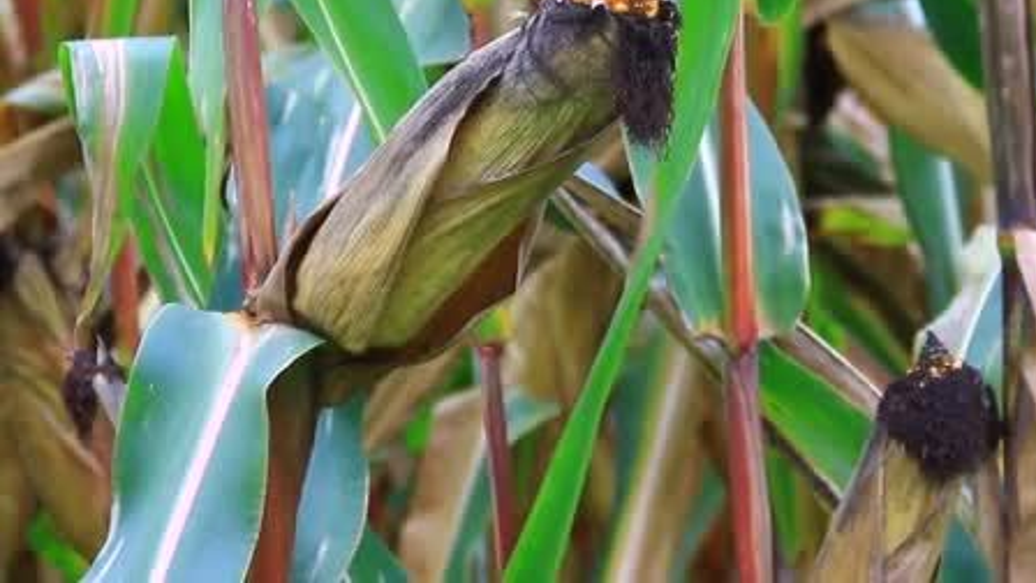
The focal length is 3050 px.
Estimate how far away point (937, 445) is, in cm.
133.3
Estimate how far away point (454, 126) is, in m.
1.23
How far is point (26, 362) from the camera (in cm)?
174.3
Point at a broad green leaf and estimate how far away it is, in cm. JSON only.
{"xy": [334, 5], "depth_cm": 141.0}
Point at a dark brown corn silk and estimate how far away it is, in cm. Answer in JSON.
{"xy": [641, 21], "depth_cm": 121.2}
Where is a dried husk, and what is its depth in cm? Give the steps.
Pixel: (461, 188)
Edge pixels: (317, 331), (669, 8)
Apparent size = sqrt((669 - 317)^2 + (331 - 8)^2) = 478 px
Real size: about 19.6 cm
Distance from the camera = focal length * real size / apparent size = 3050 * 19.6 / 478 = 125.1 cm
